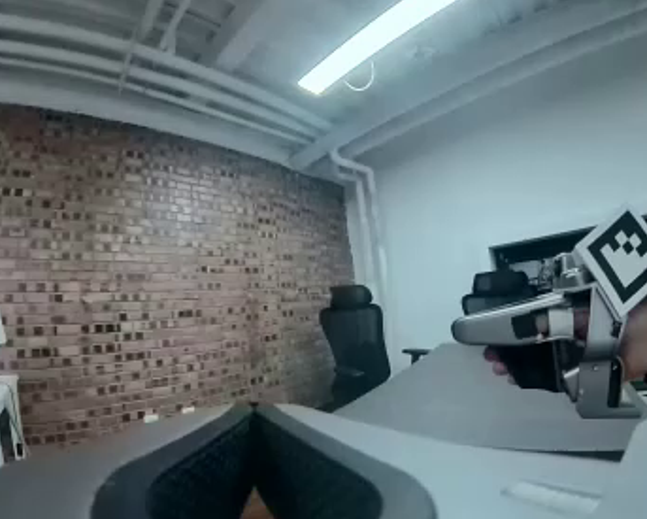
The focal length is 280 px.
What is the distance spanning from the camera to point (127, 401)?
1283 millimetres

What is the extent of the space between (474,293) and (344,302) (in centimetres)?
98.2

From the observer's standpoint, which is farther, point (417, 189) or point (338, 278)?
point (338, 278)

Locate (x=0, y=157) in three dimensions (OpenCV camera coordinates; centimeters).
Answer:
(-174.1, -60.6, 89.1)

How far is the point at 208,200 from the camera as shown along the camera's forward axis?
6.406 ft

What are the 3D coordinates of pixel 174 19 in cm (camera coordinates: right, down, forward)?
(-73.8, -135.7, 115.3)

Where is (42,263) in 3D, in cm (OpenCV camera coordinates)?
(-147.4, 1.7, 104.8)

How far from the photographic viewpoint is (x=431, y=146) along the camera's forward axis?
8.691ft

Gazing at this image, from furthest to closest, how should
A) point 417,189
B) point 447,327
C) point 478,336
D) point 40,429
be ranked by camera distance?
point 417,189
point 447,327
point 40,429
point 478,336

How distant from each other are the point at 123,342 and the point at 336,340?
1.363 m

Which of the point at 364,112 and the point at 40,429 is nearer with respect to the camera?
the point at 40,429

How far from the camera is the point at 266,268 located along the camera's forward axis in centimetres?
226.9

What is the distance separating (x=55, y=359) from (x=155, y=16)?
6.614 ft

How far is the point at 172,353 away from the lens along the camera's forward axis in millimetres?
1557

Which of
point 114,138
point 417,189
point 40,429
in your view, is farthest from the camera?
point 417,189

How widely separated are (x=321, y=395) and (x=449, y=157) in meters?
2.455

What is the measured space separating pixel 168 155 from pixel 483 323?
82.70 inches

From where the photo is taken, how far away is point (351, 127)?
2359 millimetres

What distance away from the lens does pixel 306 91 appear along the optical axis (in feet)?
8.021

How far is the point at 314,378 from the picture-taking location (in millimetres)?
2473

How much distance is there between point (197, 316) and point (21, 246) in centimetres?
116.0

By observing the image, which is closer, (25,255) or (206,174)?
(25,255)

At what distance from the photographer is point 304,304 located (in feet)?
8.306
